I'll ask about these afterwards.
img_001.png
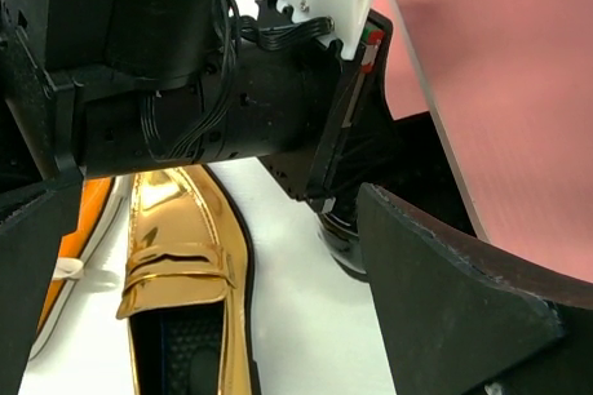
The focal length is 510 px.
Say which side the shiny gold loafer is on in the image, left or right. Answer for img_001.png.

left

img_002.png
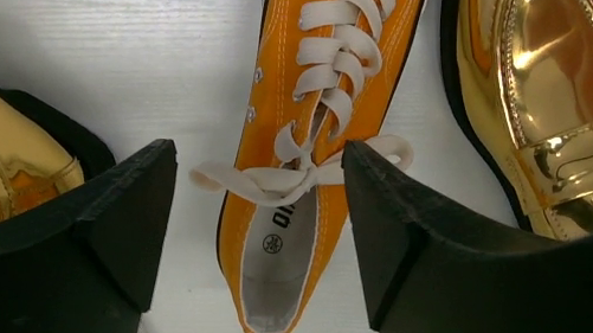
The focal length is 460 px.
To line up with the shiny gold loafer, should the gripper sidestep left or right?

right

